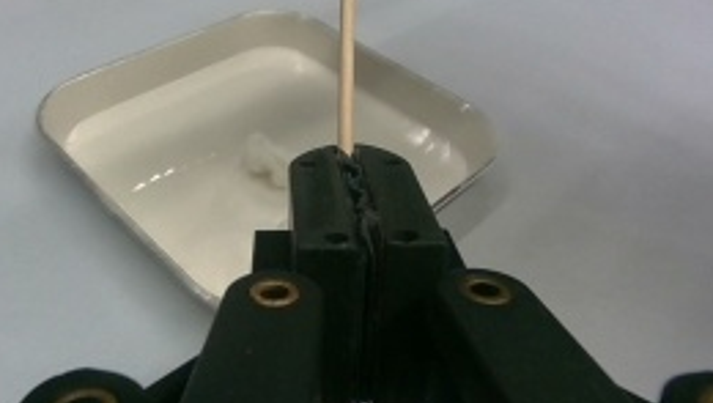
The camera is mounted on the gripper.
[request] How far does the spot at pixel (281, 185) lie from the point of view of this shot?
[reply] 9.4 in
[request] How far does the shallow white tray near (119, 83) lie from the point of view of this shot?
[reply] 10.2 in
[request] How far does the spot at pixel (212, 132) lie from the point of view of this shot?
[reply] 10.2 in
[request] How far does the spot at pixel (311, 135) lie from the point of view of this shot?
[reply] 10.5 in
[request] How far does the spot at pixel (9, 374) lie from the point of view of this shot?
[reply] 6.7 in
[request] How far does the spot at pixel (689, 163) lie from the point of view of this shot?
[reply] 11.6 in
[request] Of the two, the spot at pixel (12, 97) and the spot at pixel (366, 376), which one is farther back?
[reply] the spot at pixel (12, 97)
